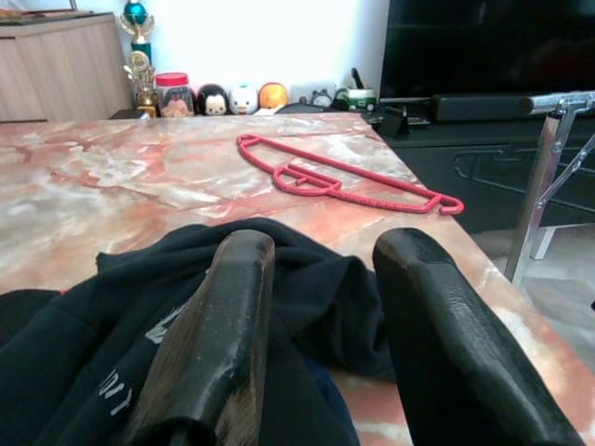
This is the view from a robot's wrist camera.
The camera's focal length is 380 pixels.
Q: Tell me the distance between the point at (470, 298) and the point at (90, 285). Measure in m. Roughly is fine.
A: About 0.21 m apart.
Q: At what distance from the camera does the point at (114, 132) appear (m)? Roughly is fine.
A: About 0.68 m.
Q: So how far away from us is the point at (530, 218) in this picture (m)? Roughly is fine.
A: Somewhere near 0.54 m.
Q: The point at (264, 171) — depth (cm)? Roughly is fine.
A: Somewhere near 52 cm.
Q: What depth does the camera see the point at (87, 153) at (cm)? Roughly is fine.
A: I'd estimate 59 cm.
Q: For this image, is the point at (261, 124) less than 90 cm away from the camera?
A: yes
